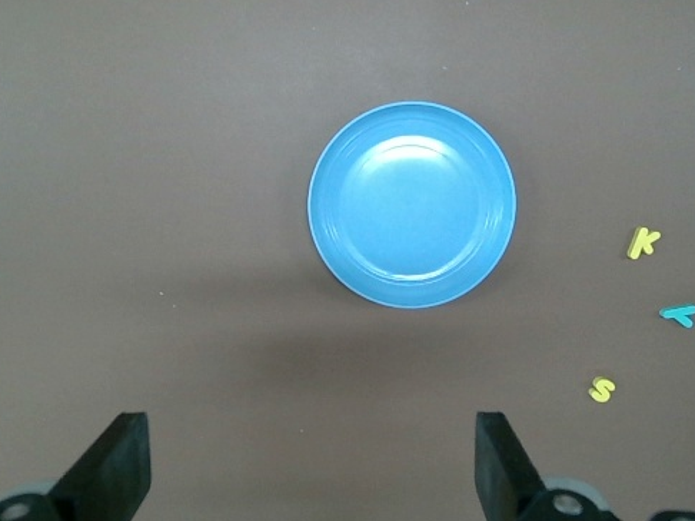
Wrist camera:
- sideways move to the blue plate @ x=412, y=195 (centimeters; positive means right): +7
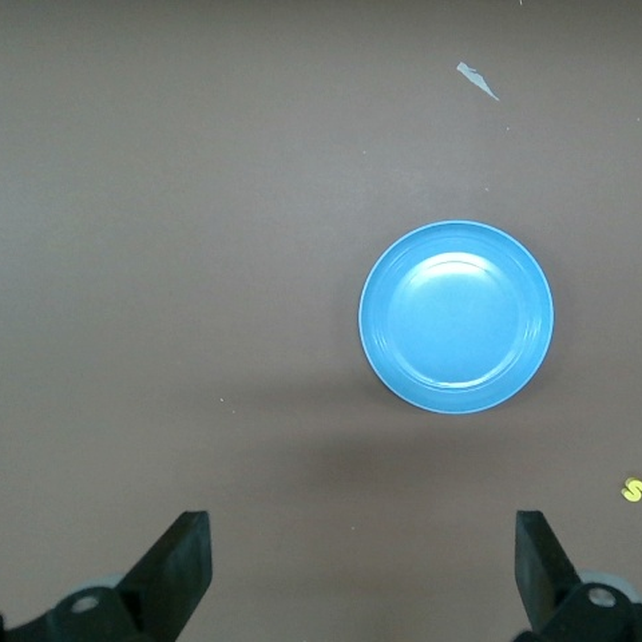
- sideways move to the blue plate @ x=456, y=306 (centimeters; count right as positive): +7
